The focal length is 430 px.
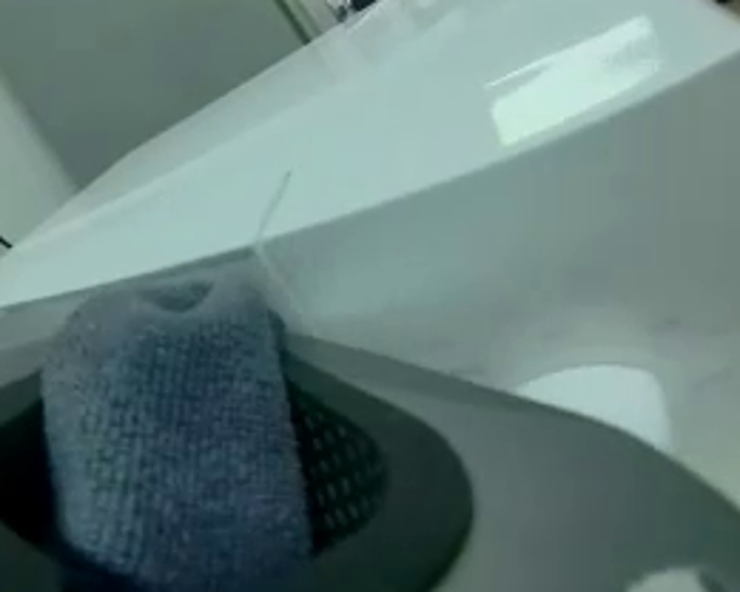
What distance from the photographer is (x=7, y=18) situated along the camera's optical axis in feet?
1.45

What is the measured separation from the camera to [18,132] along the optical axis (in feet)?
2.07

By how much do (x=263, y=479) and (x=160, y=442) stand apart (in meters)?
0.02

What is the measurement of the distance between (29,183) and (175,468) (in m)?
0.89

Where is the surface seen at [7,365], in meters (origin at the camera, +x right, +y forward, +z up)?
(-0.071, 0.073, -0.021)

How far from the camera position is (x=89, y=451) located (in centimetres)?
6.6

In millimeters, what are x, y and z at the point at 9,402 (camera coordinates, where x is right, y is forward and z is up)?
(-63, 66, -26)

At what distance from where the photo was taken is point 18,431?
0.07 metres

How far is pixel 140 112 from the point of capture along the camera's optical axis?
588 mm

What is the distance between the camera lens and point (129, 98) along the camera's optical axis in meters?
0.57

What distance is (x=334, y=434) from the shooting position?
3.58 inches

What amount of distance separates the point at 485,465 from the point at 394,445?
15 mm

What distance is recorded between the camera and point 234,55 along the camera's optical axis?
553 millimetres

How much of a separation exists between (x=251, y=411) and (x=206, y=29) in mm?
634

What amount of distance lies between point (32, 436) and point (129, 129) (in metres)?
0.69

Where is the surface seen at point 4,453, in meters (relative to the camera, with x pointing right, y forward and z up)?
(-0.062, 0.065, -0.036)

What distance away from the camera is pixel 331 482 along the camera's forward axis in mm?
96
